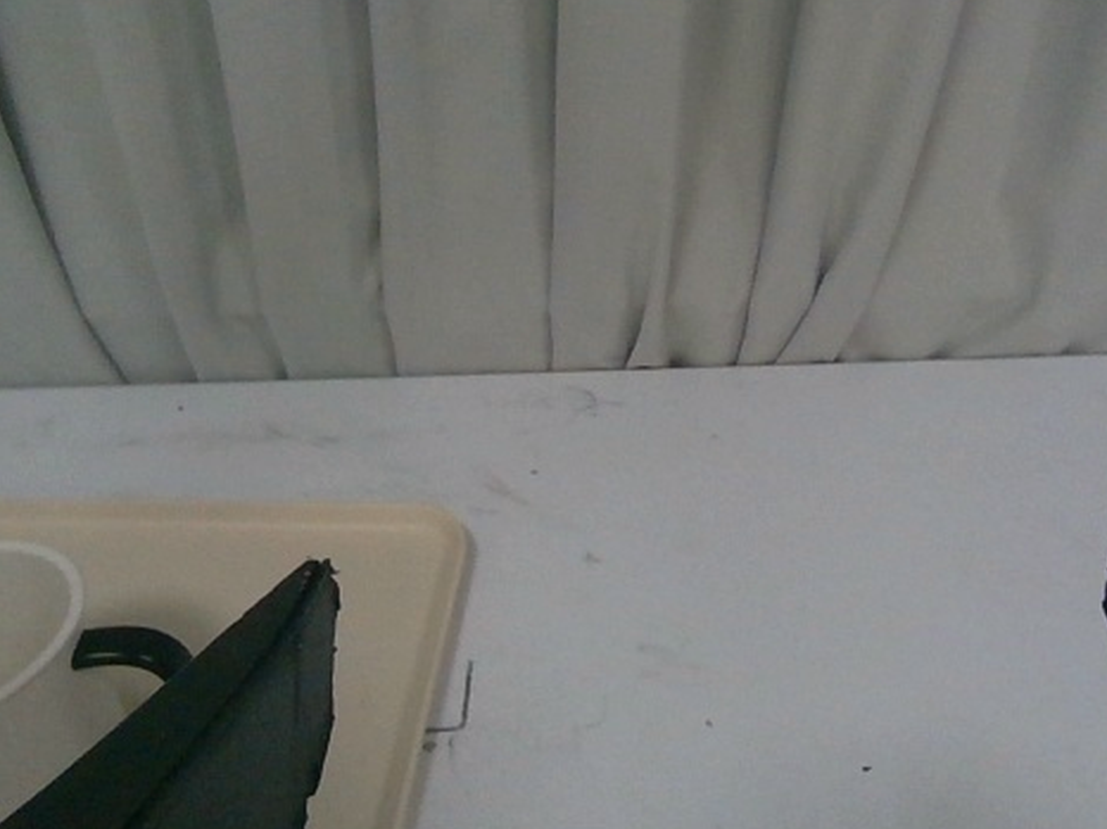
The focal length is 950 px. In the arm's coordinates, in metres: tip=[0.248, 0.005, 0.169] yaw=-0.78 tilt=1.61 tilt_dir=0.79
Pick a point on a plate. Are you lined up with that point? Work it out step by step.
Plate: pixel (393, 652)
Going straight down, the gripper lands: below the image
Error right in the image ≈ -0.106 m
Error up in the image ≈ 0.233 m
Image right, in the arm's axes = (cos(yaw), sin(yaw)) = (cos(-0.78), sin(-0.78)) = (0.711, -0.703)
Image up, in the arm's axes = (-sin(yaw), cos(yaw)) = (0.703, 0.711)
Move = error right × image right + error up × image up = -0.106 × (0.711, -0.703) + 0.233 × (0.703, 0.711) = (0.088, 0.240) m
Goal = tip + move = (0.248, 0.005) + (0.088, 0.240) = (0.336, 0.245) m
Distance to move = √(0.088² + 0.240²) = 0.256 m
Lined up (within 0.02 m)? 0.256 ≥ 0.02, so no
